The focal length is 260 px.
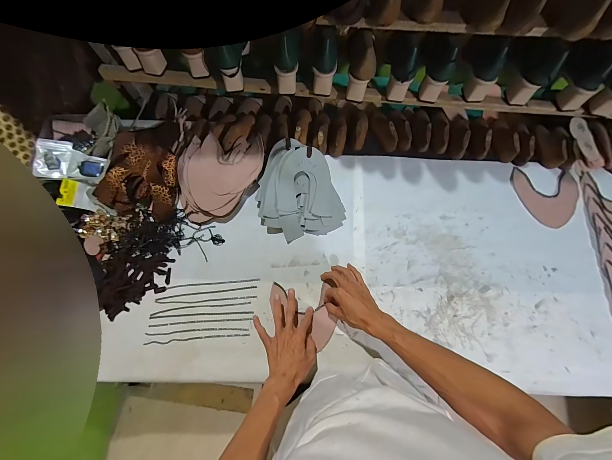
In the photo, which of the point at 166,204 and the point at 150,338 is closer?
the point at 150,338

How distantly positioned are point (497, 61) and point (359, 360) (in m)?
0.74

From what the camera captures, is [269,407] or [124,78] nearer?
[269,407]

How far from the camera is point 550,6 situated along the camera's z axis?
0.51 metres

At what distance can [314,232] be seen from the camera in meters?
0.68

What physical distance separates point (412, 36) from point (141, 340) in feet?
2.93

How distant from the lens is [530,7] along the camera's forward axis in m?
0.46

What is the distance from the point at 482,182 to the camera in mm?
725

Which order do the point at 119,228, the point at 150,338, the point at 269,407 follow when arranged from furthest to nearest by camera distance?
1. the point at 119,228
2. the point at 150,338
3. the point at 269,407

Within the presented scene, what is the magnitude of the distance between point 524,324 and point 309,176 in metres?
0.62

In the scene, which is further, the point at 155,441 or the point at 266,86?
the point at 155,441

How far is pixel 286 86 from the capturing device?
0.66 m

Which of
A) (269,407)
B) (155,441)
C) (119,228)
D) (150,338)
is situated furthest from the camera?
(155,441)

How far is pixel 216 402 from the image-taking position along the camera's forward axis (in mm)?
1251

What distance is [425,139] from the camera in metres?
0.73

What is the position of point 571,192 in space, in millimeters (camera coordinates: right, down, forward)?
(711, -99, 709)

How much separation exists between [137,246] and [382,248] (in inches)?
24.48

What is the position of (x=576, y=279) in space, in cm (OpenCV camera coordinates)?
(66.2, 12.0, 64.6)

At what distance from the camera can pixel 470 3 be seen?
0.49m

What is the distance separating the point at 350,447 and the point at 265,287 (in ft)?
1.26

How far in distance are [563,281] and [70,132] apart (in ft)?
4.36

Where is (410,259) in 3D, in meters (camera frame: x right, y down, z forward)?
(0.262, 0.074, 0.666)

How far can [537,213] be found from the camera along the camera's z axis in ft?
2.28
